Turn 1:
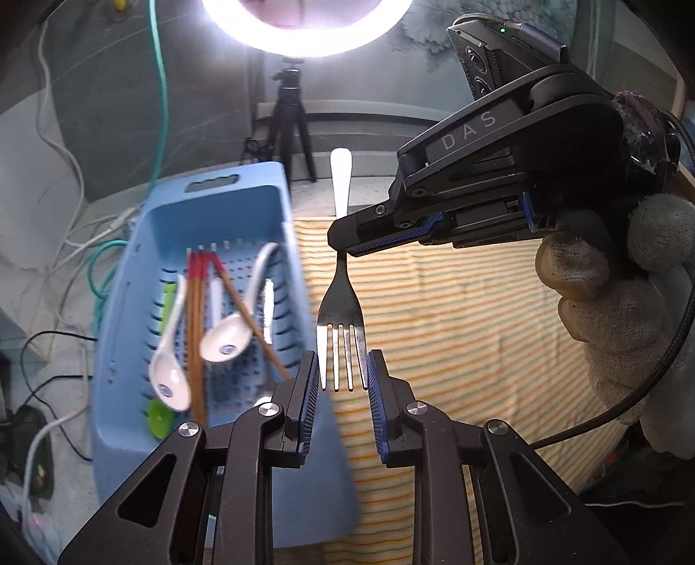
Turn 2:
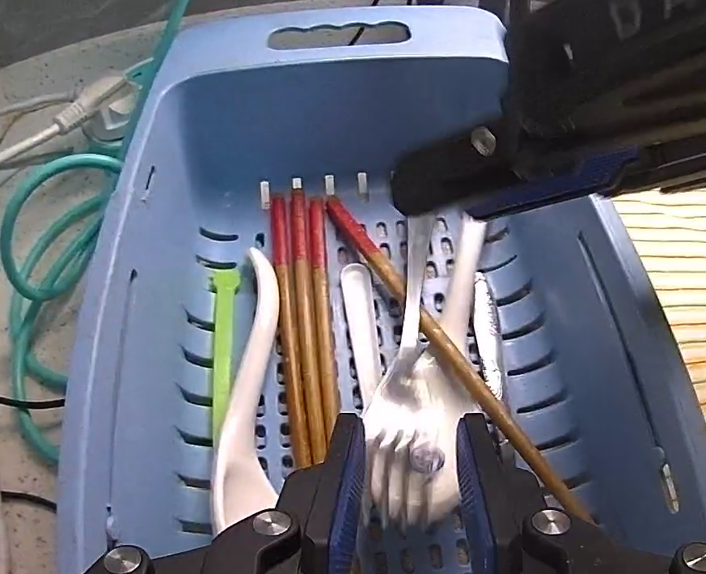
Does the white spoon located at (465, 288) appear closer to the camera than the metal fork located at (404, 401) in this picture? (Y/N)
N.
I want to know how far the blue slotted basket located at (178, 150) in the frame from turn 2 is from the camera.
0.219 meters.
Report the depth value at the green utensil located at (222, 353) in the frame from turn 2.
0.204 meters.
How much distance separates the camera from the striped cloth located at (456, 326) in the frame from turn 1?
0.238 meters.
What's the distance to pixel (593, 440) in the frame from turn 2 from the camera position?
0.159 meters.
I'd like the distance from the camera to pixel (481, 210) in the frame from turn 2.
0.147 meters.
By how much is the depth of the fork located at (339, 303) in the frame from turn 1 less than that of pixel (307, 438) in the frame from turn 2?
0.050 meters.
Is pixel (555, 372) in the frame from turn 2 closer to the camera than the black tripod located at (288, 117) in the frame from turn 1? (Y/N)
Y.
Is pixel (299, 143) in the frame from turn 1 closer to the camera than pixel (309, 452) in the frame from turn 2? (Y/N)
N.
